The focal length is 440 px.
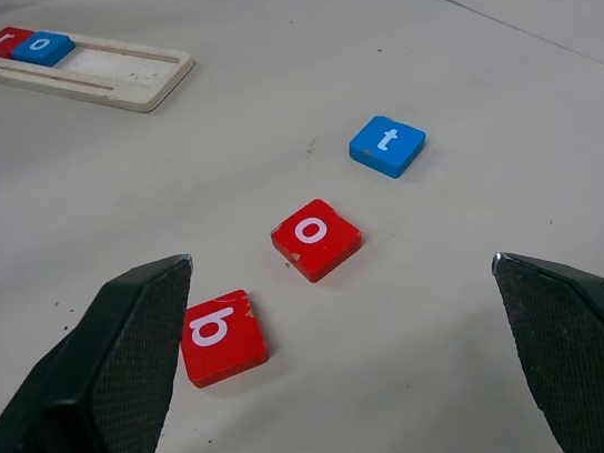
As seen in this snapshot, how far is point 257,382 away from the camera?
163 mm

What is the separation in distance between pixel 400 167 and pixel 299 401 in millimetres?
119

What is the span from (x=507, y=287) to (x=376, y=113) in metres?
0.172

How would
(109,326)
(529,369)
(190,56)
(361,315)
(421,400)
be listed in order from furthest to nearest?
(190,56) > (361,315) > (421,400) > (529,369) > (109,326)

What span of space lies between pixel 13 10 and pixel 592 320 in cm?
46.8

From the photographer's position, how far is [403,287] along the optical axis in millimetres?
180

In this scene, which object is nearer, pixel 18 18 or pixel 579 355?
pixel 579 355

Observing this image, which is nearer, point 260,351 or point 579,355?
point 579,355

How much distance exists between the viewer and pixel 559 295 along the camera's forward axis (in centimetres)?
7.7

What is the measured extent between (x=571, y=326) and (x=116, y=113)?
0.272 metres

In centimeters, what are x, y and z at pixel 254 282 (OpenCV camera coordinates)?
(-2.0, 2.4, 18.9)

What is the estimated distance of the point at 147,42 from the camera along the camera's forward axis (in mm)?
322

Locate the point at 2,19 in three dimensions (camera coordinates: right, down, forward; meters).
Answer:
(-0.253, -0.175, 0.364)

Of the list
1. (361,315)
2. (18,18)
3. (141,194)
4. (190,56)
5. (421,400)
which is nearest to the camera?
(421,400)

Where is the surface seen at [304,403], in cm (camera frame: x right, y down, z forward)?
(0.1, 6.3, 15.5)

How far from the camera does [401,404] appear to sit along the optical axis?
0.480 feet

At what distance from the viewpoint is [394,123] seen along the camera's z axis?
23.2 centimetres

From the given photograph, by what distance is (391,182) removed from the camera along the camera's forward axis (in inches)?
8.51

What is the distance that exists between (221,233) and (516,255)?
141 millimetres

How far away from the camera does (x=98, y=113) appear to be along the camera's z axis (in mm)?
276

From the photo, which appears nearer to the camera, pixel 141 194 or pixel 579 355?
pixel 579 355

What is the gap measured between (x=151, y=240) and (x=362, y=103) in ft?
0.462

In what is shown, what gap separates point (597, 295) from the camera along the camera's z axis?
7.2cm
